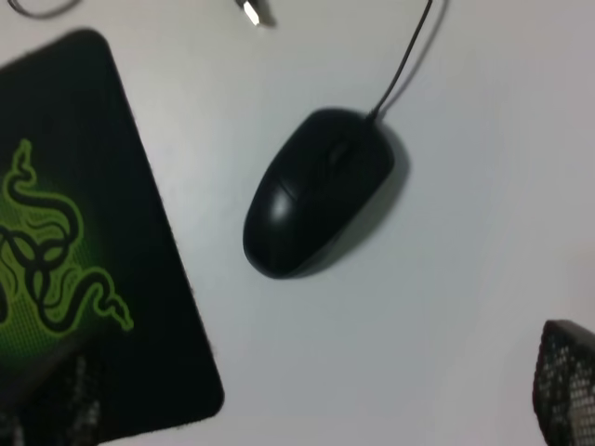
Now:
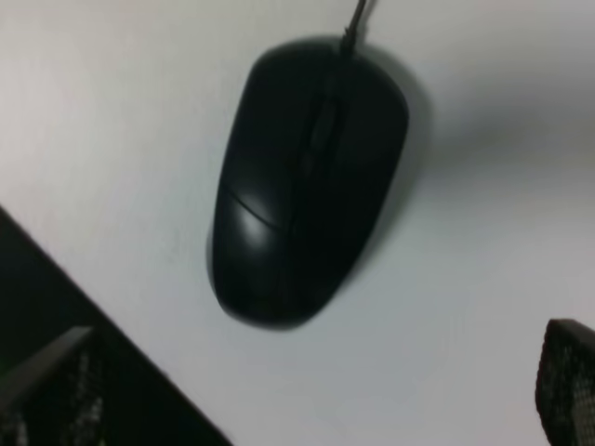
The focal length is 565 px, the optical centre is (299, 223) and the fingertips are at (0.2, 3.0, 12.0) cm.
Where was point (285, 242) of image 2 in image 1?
[293, 209]
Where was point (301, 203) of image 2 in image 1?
[309, 189]
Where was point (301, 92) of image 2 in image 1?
[331, 132]
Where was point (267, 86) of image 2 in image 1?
[312, 126]
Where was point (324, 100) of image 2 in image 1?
[344, 140]
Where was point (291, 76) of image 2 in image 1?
[328, 123]
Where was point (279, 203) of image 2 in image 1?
[297, 185]
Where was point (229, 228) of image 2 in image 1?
[266, 197]
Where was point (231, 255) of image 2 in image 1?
[262, 214]
